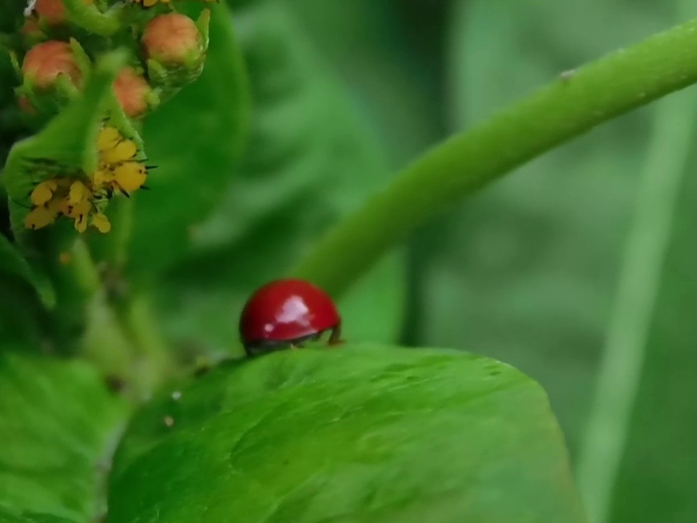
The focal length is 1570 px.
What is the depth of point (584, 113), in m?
0.096
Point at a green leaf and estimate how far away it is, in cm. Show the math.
Location: (348, 473)
Endpoints: (111, 477), (569, 473)
Size in the image = √((569 - 111)² + (477 - 473)²) = 458 px
Physical size ≈ 2.3 cm
Distance = focal length × physical size / size in the image = 1570 × 2.3 / 458 = 7.9 cm
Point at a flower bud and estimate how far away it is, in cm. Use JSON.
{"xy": [49, 65], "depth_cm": 8.2}
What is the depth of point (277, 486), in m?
0.081
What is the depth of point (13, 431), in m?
0.099
